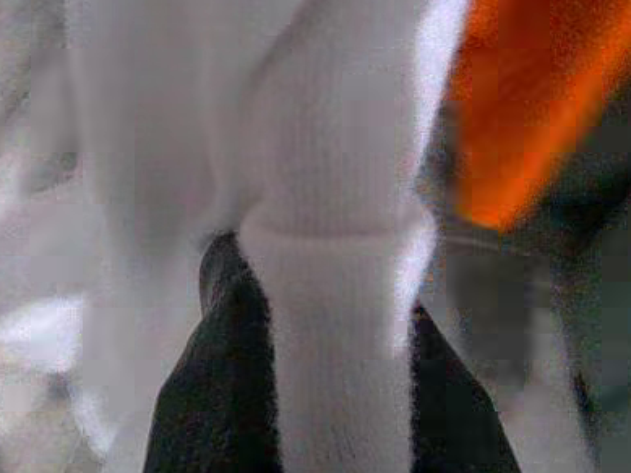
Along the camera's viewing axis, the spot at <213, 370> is sixty-four millimetres out.
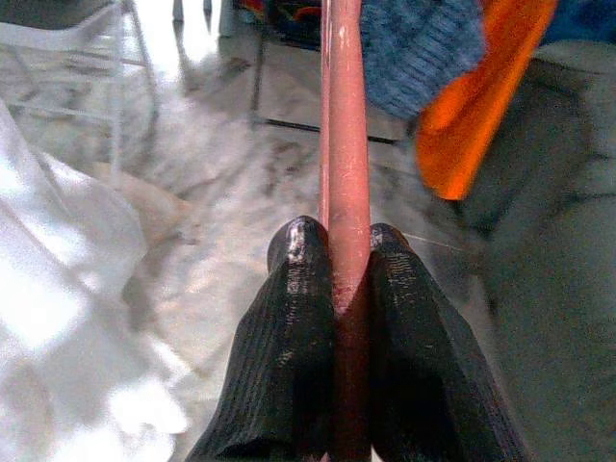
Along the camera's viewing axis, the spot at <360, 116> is ninety-five millimetres out.
